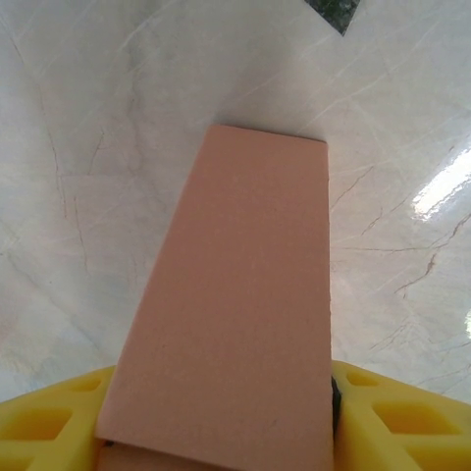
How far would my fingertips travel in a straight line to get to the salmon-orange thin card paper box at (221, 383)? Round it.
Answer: 1 in
